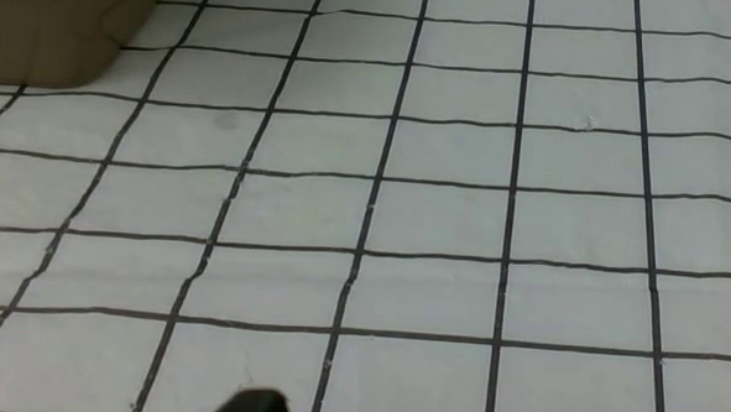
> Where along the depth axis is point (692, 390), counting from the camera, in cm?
31.0 cm
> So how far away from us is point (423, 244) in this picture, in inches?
14.5 in
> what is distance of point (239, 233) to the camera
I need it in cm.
37.8 cm
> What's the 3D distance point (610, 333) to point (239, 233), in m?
0.127 m
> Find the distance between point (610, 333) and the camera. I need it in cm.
33.0 cm
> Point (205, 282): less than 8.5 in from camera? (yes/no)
no
